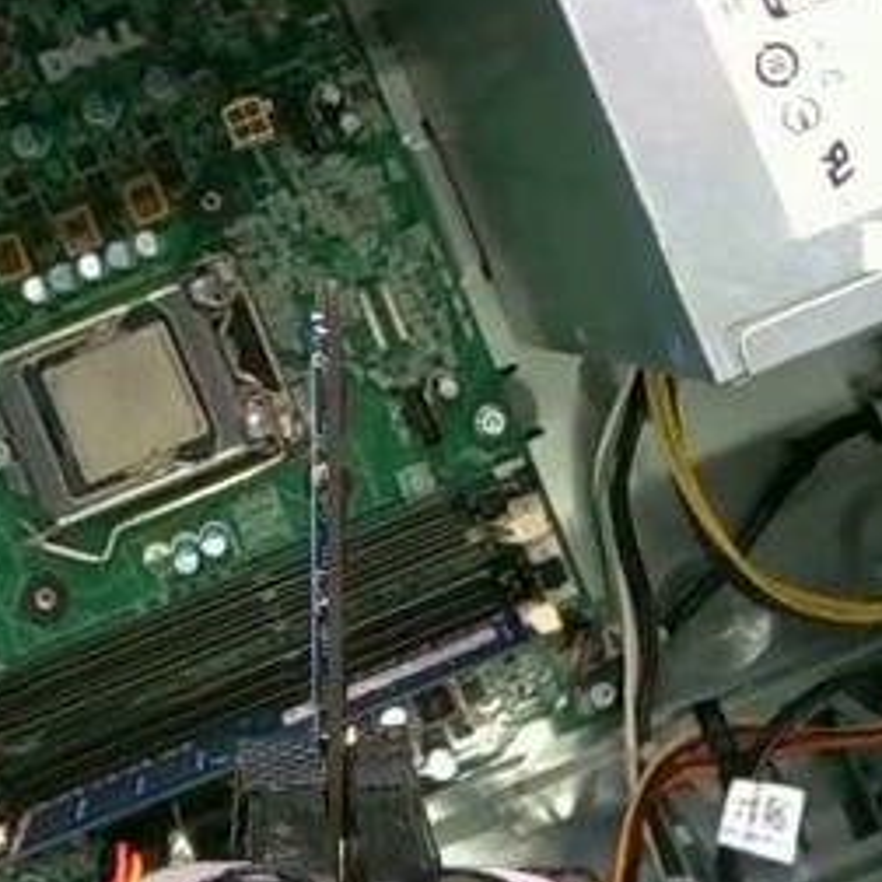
(1) Gust hitting the CPU socket on its outward-facing side: would it move right or left in the photo?
[A] right
[B] left
Solution: [A]
(2) Which half of the photo could be discarded by mistake without losing the CPU socket, right or left?
[A] right
[B] left
Solution: [A]
